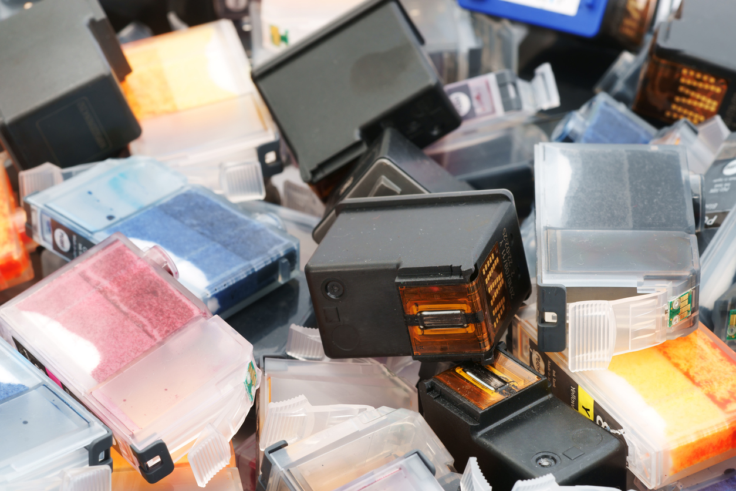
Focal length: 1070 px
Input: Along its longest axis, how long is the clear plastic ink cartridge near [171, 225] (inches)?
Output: 2.4 inches
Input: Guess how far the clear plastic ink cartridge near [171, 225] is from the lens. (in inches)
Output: 9.3 inches
